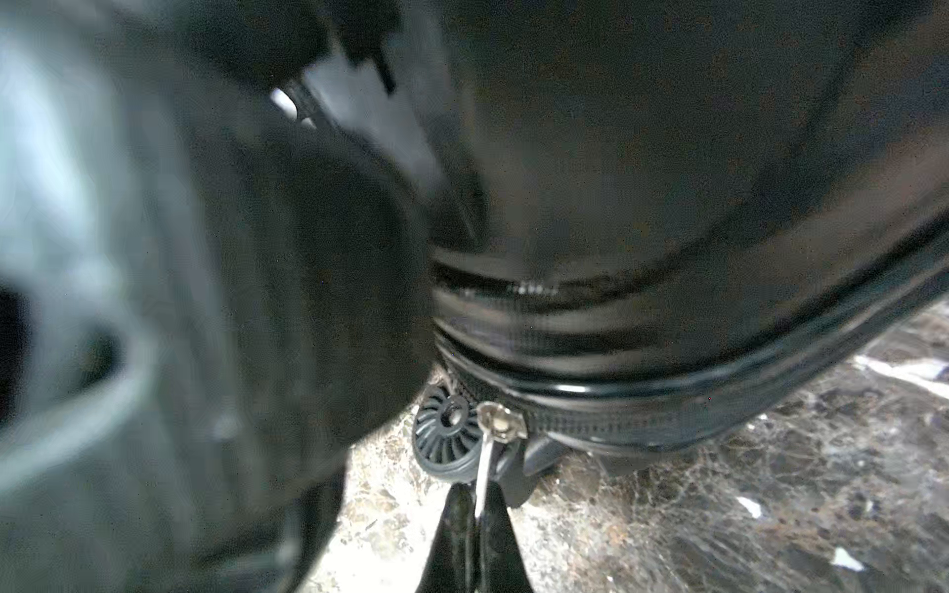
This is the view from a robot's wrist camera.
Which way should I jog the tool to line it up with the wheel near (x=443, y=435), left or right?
Left.
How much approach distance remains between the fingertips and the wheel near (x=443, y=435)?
2.4 inches.
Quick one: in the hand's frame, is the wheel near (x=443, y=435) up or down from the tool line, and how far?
1.7 inches down.
